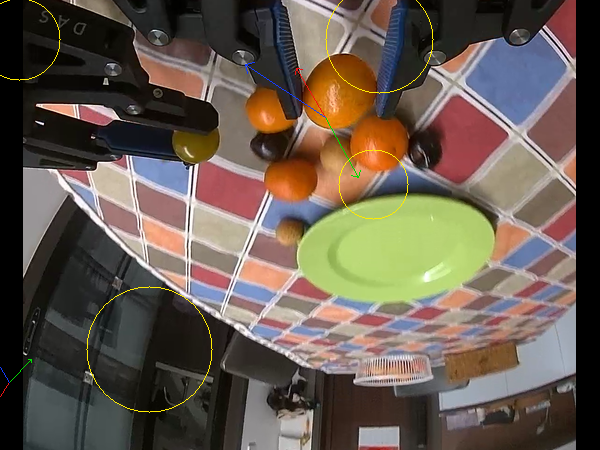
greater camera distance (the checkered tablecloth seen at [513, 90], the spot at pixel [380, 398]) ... spot at pixel [380, 398]
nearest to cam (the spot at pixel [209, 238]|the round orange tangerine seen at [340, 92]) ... round orange tangerine seen at [340, 92]
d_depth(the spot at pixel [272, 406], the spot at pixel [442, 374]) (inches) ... 35
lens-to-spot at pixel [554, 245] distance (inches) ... 11
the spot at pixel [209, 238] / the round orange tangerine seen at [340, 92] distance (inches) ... 11
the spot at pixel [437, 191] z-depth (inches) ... 9
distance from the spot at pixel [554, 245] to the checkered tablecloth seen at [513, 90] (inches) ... 11
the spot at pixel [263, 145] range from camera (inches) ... 8
